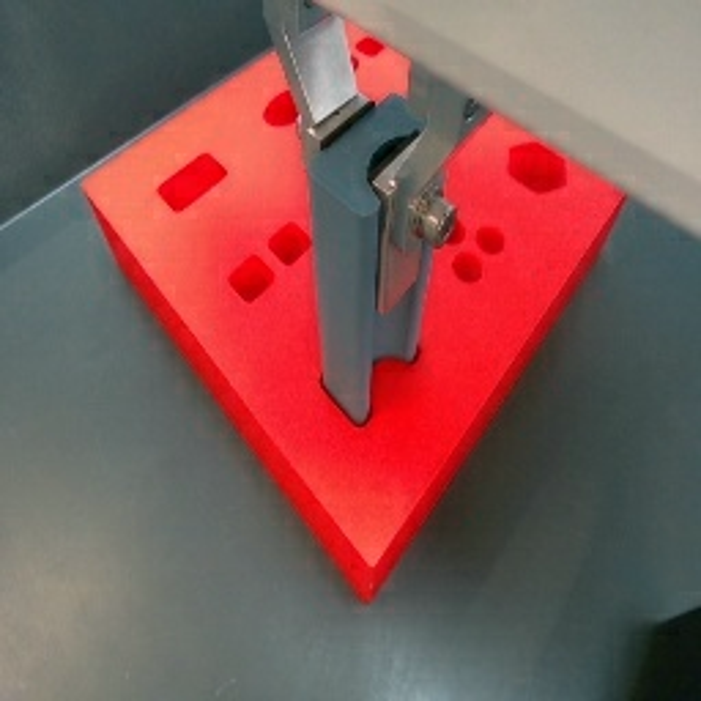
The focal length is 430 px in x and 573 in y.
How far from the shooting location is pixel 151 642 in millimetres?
181

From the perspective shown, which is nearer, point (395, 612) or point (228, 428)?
point (395, 612)

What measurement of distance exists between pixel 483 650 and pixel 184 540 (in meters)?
0.138

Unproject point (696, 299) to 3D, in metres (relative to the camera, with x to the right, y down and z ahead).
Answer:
(0.219, -0.023, 0.261)

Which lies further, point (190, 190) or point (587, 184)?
point (190, 190)

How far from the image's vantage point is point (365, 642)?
0.180 metres

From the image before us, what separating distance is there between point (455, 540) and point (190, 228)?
0.177 meters

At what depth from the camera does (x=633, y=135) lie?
0.060 m

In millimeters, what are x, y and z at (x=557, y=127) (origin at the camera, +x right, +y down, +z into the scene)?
(33, -26, 65)

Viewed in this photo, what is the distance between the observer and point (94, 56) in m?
0.308

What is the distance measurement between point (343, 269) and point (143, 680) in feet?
0.498

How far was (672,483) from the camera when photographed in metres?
0.210

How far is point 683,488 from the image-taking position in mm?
208

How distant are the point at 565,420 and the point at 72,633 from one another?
247mm

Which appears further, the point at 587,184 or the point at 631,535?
the point at 587,184

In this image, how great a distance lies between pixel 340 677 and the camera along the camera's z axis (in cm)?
17.4

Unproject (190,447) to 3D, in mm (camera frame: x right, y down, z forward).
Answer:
(-79, 38, 221)

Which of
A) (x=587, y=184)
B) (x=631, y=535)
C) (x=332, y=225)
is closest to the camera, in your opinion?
(x=332, y=225)

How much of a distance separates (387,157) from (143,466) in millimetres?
170

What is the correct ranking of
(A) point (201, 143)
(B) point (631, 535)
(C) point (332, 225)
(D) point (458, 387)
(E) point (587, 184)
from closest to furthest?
(C) point (332, 225) < (D) point (458, 387) < (B) point (631, 535) < (E) point (587, 184) < (A) point (201, 143)

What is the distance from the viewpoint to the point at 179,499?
0.209 metres

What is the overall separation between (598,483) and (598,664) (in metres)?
0.063

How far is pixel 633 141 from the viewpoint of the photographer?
2.37 inches
